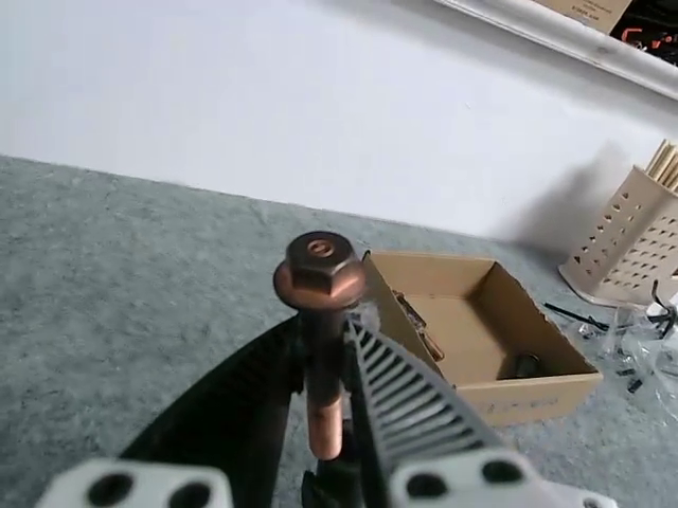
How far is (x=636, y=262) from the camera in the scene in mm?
562

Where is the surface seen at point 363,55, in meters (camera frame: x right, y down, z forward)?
(0.024, -0.192, 0.463)

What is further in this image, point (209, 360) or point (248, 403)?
point (209, 360)

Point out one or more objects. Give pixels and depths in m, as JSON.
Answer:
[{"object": "bolt", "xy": [318, 276], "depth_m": 0.108}]

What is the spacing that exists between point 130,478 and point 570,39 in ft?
1.75

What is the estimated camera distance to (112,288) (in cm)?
35.0

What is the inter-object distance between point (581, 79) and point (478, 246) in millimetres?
223

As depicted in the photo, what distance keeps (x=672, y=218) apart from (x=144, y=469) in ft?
1.96

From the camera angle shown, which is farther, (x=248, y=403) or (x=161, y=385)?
(x=161, y=385)

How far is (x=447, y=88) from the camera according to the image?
1.655 feet

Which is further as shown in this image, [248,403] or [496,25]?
[496,25]

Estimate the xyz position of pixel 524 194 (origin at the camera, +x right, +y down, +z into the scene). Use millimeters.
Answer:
(242, -77, 622)

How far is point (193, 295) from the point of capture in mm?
372

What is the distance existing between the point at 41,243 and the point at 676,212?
0.61 meters

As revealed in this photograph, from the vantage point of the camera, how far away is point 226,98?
456mm

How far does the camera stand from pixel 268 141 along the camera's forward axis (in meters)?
0.49

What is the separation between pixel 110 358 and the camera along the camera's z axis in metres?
0.30

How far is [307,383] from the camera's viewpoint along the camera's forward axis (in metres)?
0.12
